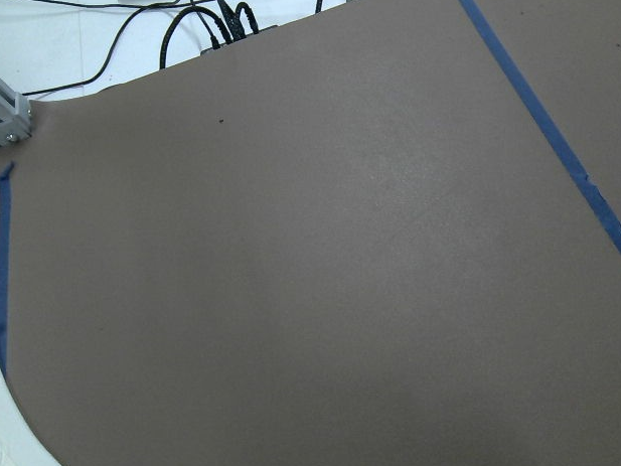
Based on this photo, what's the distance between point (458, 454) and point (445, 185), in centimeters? 16.2 cm
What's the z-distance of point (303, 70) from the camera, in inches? 14.7 in
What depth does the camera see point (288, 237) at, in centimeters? 31.3 cm
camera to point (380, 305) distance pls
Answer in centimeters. 28.1 cm
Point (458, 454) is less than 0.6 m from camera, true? yes
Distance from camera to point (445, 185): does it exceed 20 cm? yes
